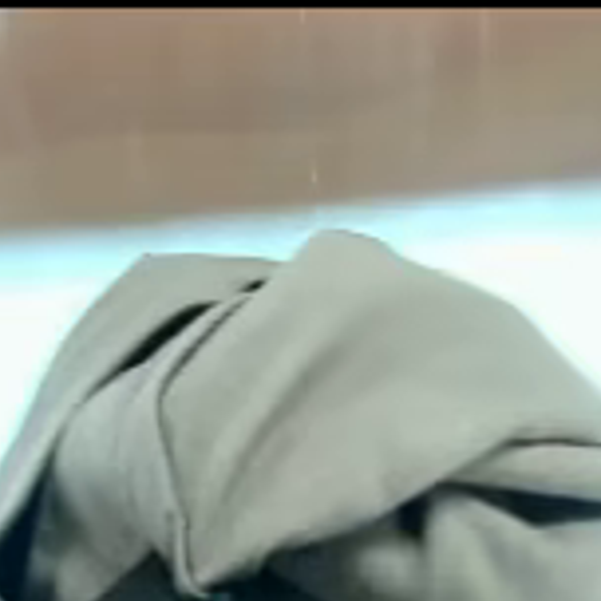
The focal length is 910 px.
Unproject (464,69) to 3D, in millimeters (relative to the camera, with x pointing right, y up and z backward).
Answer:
(89, 127, -534)

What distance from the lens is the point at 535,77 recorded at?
0.53 metres

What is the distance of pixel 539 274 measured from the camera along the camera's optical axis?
48.7cm

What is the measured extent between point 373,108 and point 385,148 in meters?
0.03

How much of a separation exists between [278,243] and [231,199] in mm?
38

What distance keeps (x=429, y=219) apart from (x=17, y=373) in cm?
23.4

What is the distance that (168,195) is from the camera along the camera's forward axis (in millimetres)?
509

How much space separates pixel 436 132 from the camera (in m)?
0.52

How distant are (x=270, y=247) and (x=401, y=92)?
11.6 cm

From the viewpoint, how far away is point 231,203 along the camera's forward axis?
0.51m

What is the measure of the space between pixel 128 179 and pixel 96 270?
0.188ft

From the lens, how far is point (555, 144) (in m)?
0.52

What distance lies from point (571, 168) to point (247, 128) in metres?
0.17

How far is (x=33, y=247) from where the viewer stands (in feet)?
1.64

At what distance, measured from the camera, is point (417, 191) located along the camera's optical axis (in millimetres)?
507

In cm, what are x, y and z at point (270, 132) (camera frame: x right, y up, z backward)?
(-1.7, 9.4, -52.2)

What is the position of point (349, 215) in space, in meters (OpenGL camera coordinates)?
(0.026, 0.045, -0.503)

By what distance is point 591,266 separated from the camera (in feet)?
1.60
